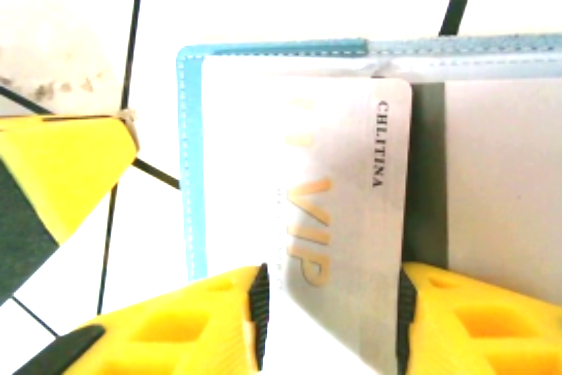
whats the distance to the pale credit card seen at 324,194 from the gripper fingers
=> 22 millimeters
